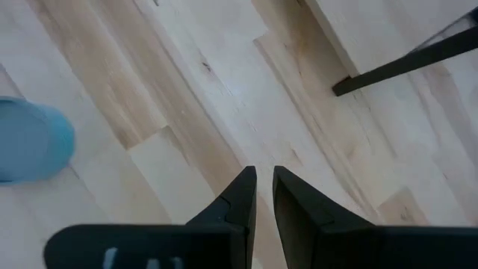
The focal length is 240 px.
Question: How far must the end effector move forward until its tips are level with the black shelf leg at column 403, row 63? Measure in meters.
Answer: The black shelf leg at column 403, row 63 is 0.070 m ahead.

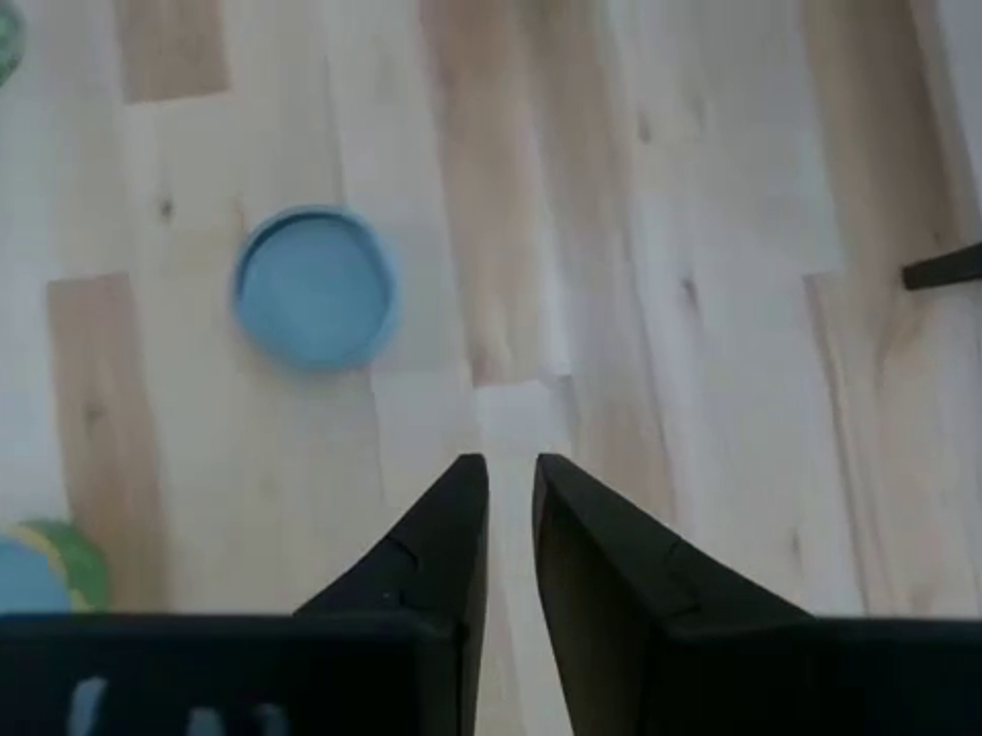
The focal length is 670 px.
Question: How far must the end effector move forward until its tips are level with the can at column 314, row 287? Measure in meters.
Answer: The can at column 314, row 287 is 0.164 m ahead.

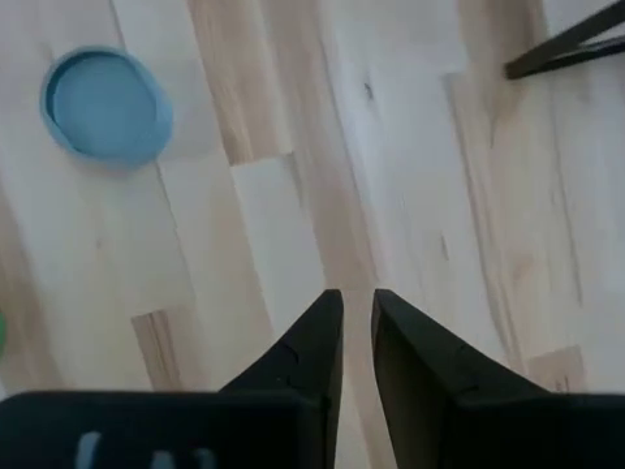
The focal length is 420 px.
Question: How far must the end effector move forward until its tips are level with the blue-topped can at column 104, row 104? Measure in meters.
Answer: The blue-topped can at column 104, row 104 is 0.158 m ahead.

